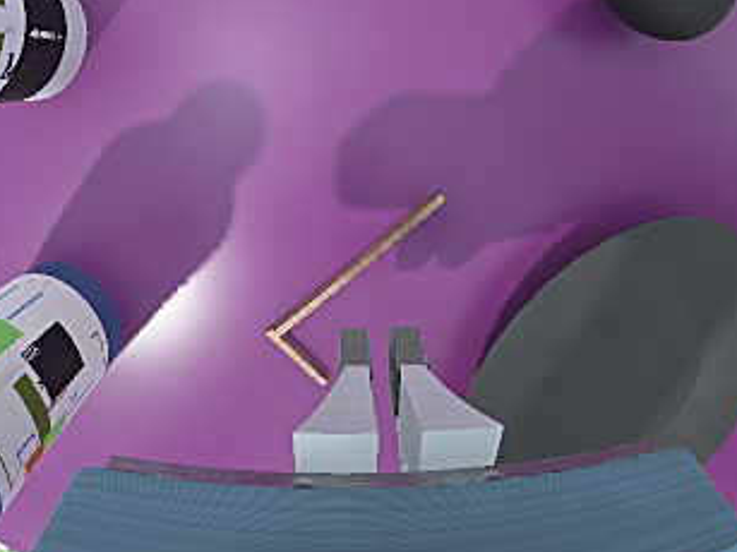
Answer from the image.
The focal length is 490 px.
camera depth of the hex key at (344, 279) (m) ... 0.17
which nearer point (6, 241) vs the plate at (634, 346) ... point (6, 241)
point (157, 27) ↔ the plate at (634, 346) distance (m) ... 0.23
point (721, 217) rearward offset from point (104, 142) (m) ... 0.03
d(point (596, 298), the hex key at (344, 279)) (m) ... 0.10
